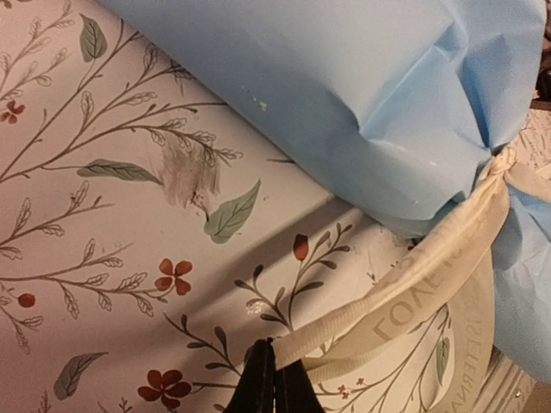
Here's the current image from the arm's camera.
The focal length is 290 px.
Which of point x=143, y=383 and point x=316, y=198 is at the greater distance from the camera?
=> Point x=316, y=198
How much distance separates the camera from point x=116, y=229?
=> 10 cm
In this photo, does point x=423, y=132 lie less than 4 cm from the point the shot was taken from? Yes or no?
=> No
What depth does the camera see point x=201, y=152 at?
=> 12 cm
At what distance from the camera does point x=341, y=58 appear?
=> 7 cm
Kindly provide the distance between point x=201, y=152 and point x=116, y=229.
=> 5 cm
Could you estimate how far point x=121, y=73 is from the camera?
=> 11 cm
